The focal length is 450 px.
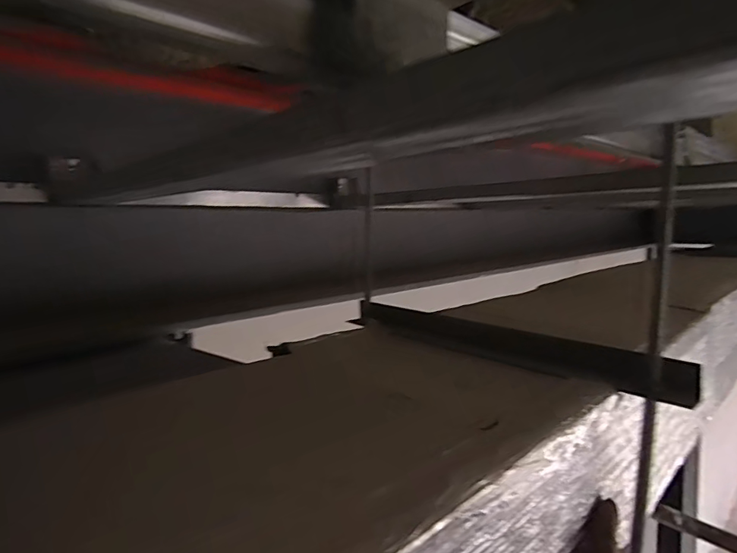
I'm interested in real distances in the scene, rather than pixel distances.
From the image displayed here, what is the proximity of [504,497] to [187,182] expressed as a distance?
560 mm

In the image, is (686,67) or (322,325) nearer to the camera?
(686,67)

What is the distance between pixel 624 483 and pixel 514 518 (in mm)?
175

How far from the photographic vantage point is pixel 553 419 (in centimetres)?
25.7

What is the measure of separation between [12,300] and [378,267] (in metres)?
0.570

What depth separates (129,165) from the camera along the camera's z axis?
1.861ft

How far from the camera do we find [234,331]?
1.820ft

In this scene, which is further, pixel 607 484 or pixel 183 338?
pixel 183 338

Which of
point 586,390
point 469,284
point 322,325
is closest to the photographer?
point 586,390

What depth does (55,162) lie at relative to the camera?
0.504 m

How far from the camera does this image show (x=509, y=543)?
21.9 centimetres

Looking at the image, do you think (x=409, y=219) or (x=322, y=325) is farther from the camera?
(x=409, y=219)

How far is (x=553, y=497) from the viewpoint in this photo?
255mm

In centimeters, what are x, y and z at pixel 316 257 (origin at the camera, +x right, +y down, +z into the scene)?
(-7.7, -2.9, 66.4)

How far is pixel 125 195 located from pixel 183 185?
0.075m

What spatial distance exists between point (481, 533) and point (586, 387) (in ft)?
0.492

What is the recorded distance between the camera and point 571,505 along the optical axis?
0.909 feet

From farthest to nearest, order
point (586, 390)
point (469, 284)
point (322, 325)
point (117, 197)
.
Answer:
point (469, 284)
point (117, 197)
point (322, 325)
point (586, 390)

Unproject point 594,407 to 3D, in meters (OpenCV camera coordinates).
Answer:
(0.135, 0.078, 0.277)

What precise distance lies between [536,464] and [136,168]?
1.859 ft

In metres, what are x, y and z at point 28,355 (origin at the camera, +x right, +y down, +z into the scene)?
(-0.486, 0.113, 0.635)

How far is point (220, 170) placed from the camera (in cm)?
63.0

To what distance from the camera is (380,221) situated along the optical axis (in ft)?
2.687
